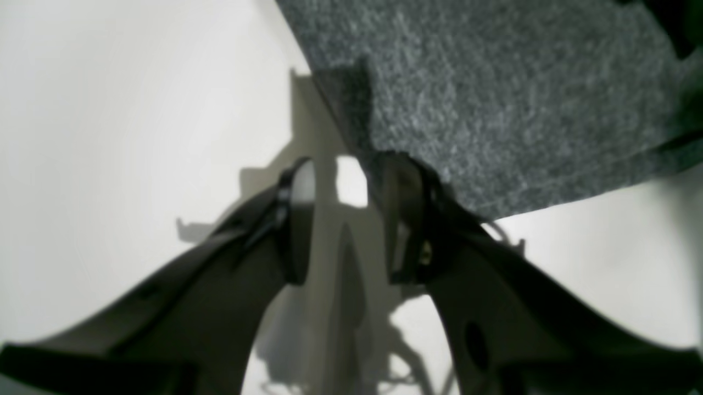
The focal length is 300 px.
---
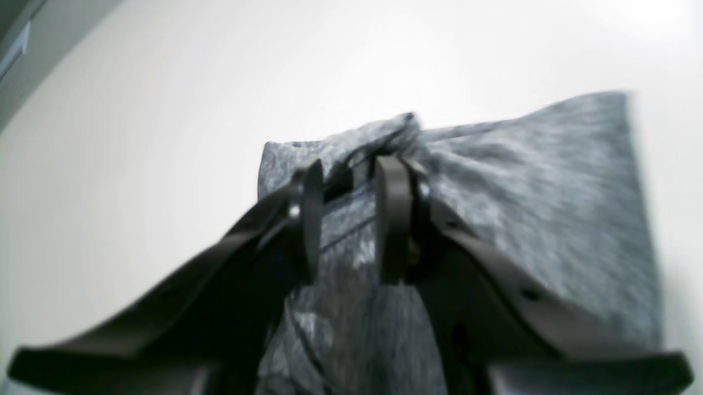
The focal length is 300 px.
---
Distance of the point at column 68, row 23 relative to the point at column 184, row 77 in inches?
9.9
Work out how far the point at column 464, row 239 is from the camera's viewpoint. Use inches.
3.0
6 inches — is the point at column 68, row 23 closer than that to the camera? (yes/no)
No.
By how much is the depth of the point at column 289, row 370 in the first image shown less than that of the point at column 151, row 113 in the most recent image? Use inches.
4.2
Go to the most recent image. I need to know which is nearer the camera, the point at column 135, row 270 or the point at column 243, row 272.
point at column 243, row 272
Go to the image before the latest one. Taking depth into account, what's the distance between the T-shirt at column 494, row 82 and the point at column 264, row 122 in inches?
4.4
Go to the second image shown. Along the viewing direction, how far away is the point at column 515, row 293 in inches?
2.4
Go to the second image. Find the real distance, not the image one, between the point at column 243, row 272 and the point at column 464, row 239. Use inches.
2.2
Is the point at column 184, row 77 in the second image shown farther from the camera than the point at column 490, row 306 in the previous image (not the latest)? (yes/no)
Yes.
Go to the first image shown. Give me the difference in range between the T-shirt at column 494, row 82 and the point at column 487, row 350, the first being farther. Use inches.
2.3
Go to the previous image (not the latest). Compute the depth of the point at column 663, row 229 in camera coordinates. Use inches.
5.1
